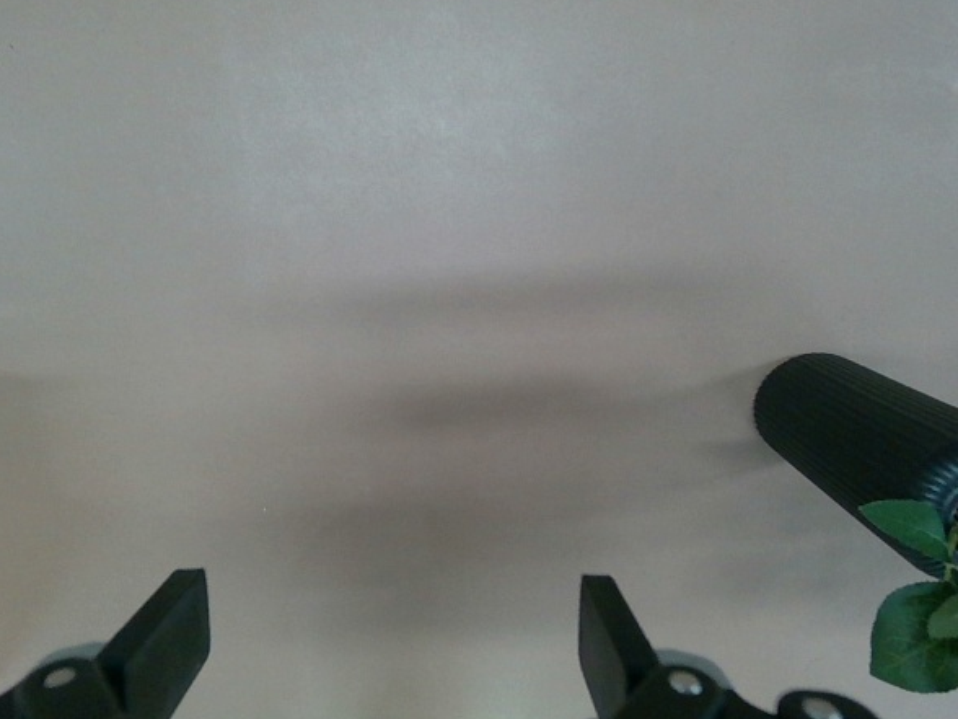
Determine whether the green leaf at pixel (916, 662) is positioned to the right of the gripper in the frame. yes
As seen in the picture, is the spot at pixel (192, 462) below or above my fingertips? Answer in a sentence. In the picture, the spot at pixel (192, 462) is above the fingertips.
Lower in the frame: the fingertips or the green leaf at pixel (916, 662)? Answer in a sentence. In the frame, the green leaf at pixel (916, 662) appears lower than the fingertips.
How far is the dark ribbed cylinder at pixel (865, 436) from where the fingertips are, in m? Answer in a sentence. The dark ribbed cylinder at pixel (865, 436) sits 0.367 m from the gripper's fingertips.
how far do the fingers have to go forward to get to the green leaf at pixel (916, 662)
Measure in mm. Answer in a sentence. The along-axis distance from the fingertips to the green leaf at pixel (916, 662) works out to 124 mm.
